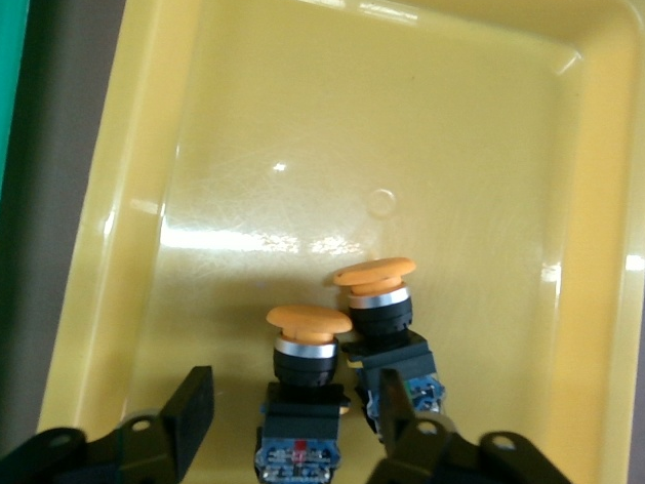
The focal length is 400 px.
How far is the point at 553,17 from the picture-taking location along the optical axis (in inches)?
8.56

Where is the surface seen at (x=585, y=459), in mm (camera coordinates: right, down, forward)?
(133, 110, 198)

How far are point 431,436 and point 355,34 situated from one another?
198 millimetres

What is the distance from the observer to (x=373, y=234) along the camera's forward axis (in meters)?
0.209

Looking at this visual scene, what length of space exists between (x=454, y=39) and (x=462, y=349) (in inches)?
6.78

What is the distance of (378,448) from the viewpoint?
0.669 ft

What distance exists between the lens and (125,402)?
186 mm

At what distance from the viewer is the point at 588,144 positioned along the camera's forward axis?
222mm

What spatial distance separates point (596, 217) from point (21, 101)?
0.962 ft

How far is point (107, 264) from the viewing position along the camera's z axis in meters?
0.167

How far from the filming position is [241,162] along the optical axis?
0.201m

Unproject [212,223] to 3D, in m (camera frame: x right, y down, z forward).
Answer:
(-0.054, -0.009, 0.197)

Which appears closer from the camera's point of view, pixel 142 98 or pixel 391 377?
pixel 391 377

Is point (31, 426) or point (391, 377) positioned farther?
point (31, 426)

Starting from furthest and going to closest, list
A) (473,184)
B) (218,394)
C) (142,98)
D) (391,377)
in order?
(473,184) → (218,394) → (142,98) → (391,377)

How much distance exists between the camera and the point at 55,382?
16.0 centimetres

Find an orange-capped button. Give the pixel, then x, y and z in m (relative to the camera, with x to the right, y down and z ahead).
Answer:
[310,350], at (-0.005, 0.048, 0.174)

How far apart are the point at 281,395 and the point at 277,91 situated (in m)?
0.150
